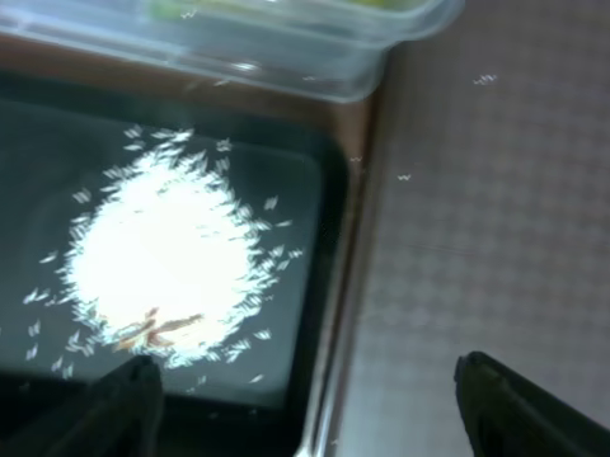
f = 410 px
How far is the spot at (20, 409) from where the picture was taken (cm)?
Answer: 23.7
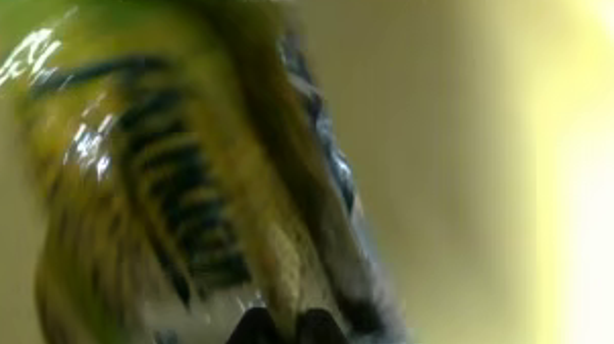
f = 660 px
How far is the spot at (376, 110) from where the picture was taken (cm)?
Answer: 12.2
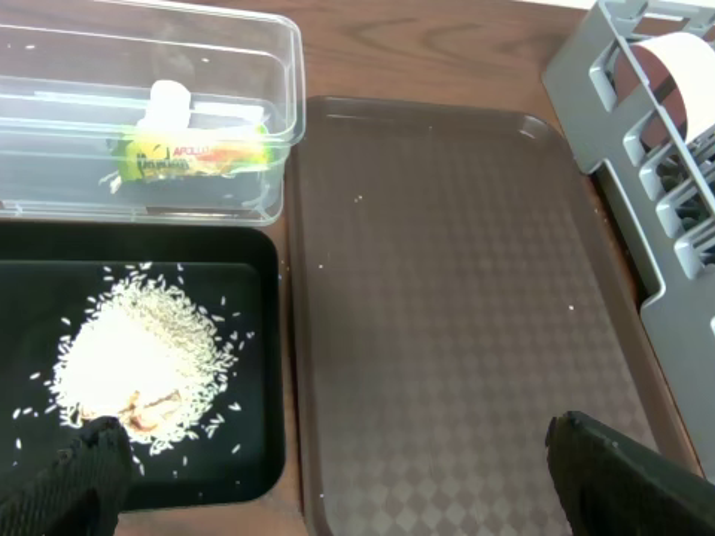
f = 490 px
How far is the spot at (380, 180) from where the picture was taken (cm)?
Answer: 45.6
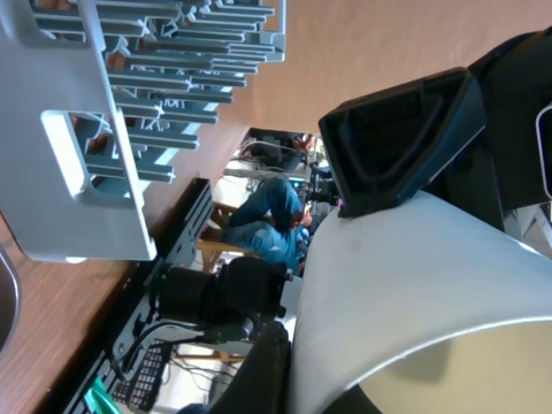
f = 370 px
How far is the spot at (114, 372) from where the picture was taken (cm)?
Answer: 40.0
